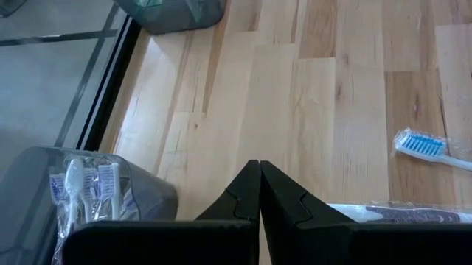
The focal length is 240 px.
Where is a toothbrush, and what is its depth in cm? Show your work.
Pixel: (418, 146)
Edges: (431, 161), (438, 139)
Span in the image = √((438 − 431)² + (161 − 139)²) = 23 px
Actual span ≈ 1.8 cm
Depth = focal length × actual span / span in the image = 240 × 1.8 / 23 = 18.8 cm
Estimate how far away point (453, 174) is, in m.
0.19
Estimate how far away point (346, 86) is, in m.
0.24
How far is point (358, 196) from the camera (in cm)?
19.9
